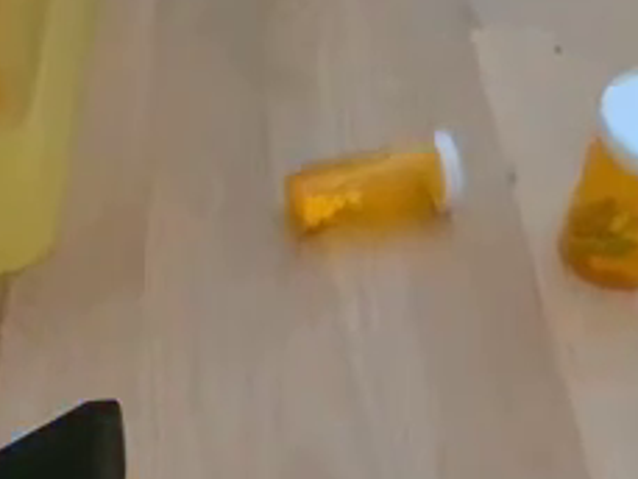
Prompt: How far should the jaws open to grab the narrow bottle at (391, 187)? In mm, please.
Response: 27 millimeters

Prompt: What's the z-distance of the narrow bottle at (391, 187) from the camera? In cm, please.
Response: 32.9 centimeters

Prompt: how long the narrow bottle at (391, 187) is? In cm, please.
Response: 6.4 centimeters

